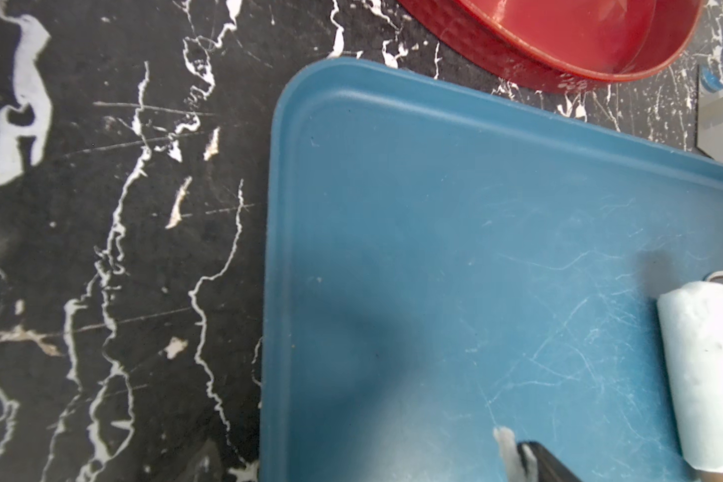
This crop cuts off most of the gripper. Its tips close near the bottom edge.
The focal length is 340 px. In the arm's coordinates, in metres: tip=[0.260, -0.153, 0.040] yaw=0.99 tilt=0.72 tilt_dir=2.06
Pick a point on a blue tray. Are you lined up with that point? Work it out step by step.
Blue tray: pixel (484, 233)
Spot straight below the gripper: (339, 431)
Gap right in the picture ≈ 0.069 m
Gap up in the picture ≈ 0.075 m
Picture right, in the arm's axes = (cos(yaw), sin(yaw)) = (cos(0.99), sin(0.99)) = (0.549, 0.836)
Picture up, in the arm's axes = (-sin(yaw), cos(yaw)) = (-0.836, 0.549)
Move = gap right × picture right + gap up × picture up = 0.069 × (0.549, 0.836) + 0.075 × (-0.836, 0.549) = (-0.025, 0.099) m
Goal = tip + move = (0.260, -0.153) + (-0.025, 0.099) = (0.235, -0.054) m
Length of the move = √((-0.025)² + 0.099²) = 0.102 m
Lined up (within 0.02 m)? 0.102 ≥ 0.02, so no
